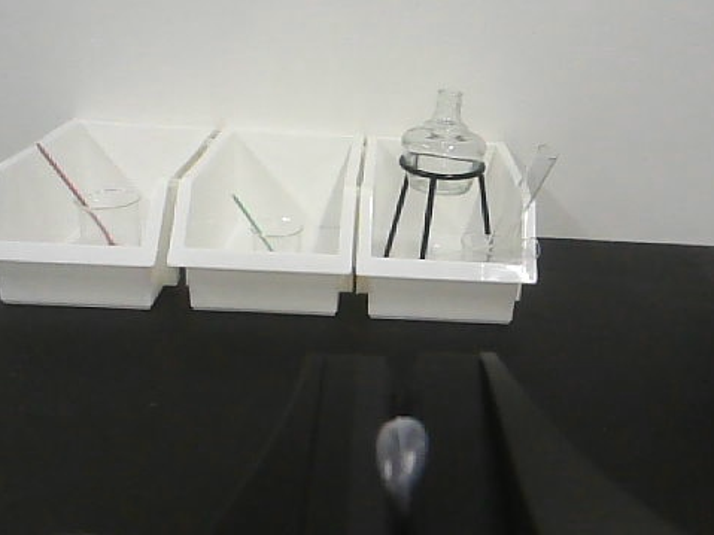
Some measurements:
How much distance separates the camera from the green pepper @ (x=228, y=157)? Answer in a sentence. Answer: There isn't a green pepper in this view.
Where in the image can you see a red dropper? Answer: (x=73, y=190)
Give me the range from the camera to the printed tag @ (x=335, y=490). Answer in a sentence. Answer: I can't tell, because I don't see any printed tag.
